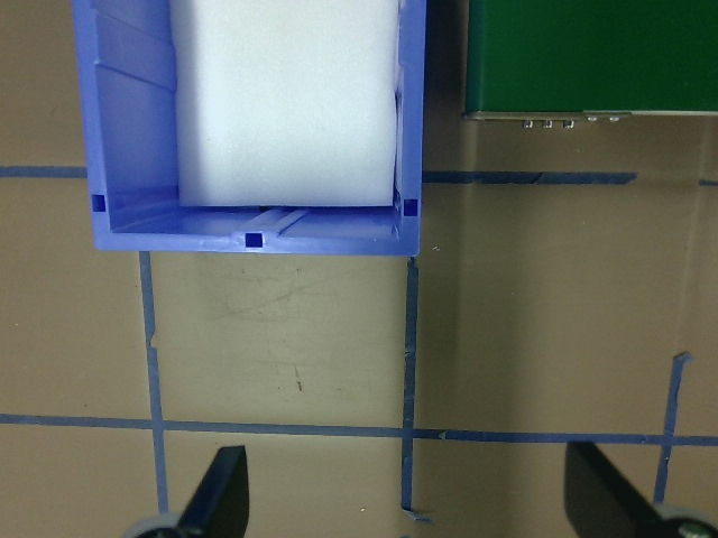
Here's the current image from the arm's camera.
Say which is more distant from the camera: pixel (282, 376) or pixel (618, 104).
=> pixel (282, 376)
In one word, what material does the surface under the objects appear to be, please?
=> Cardboard
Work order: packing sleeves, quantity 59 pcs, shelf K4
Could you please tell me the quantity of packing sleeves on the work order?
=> 59 pcs
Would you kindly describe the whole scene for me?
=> A blue plastic bin holding a white, foam-like piece sits at the top of the view, with a green object with a metal edge to its right. Below them is a tan cardboard surface marked with strips of tape in a grid. Two dark gripper fingers reach in from the bottom edge.
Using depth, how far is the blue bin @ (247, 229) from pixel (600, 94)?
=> 25.1 cm
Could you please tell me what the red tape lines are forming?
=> The tape is blue; it forms a grid.
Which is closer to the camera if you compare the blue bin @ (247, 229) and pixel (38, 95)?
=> the blue bin @ (247, 229)
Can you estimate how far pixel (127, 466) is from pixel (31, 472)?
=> 10.0 cm
